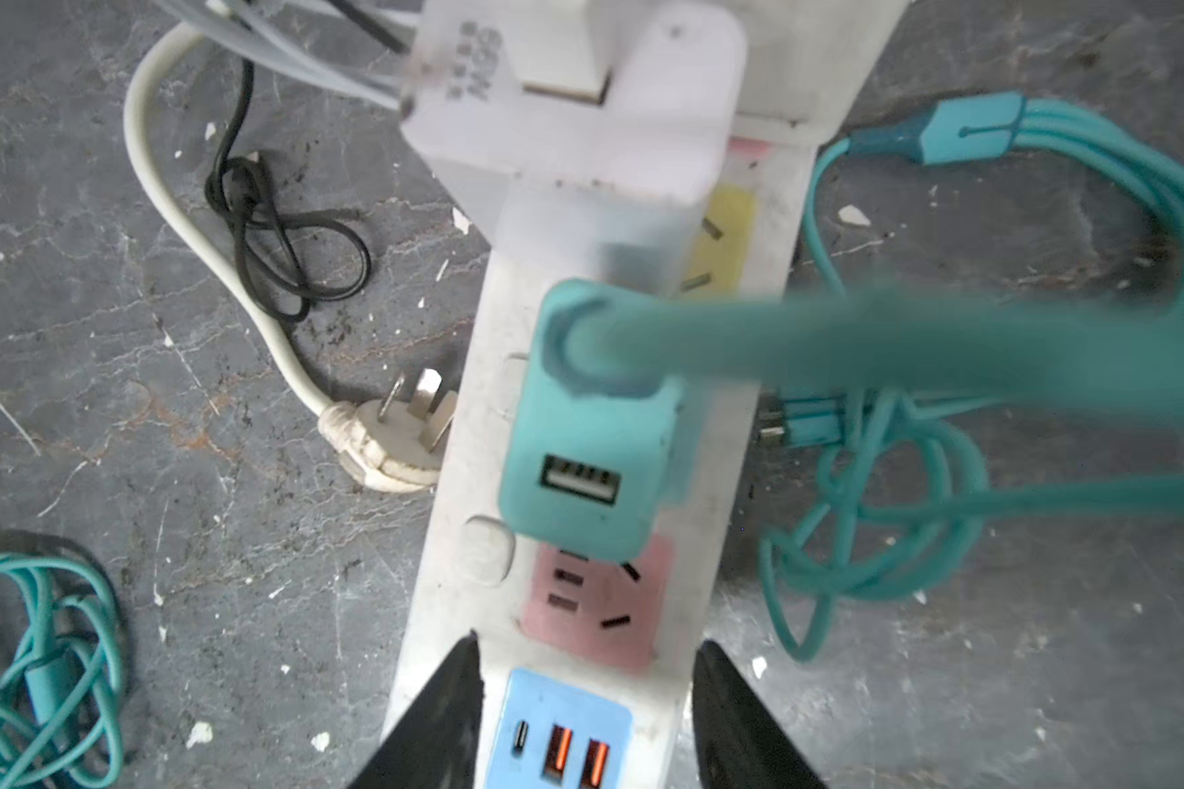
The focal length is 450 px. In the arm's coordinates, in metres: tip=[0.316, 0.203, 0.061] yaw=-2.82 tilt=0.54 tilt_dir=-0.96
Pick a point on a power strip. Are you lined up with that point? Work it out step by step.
Power strip: at (475, 584)
Going straight down, the gripper lands at: (608, 619)
Gap right in the image ≈ -0.036 m
Gap up in the image ≈ 0.006 m
Image right, in the arm's axes = (cos(yaw), sin(yaw)) = (cos(-2.82), sin(-2.82)) = (-0.949, -0.316)
Image up, in the arm's axes = (-sin(yaw), cos(yaw)) = (0.316, -0.949)
Move = gap right × image right + gap up × image up = -0.036 × (-0.949, -0.316) + 0.006 × (0.316, -0.949) = (0.036, 0.006) m
New position = tip + move = (0.316, 0.203) + (0.036, 0.006) = (0.352, 0.209) m
Length of the move = √(0.036² + 0.006²) = 0.036 m
Lined up (within 0.02 m)? 0.036 ≥ 0.02, so no
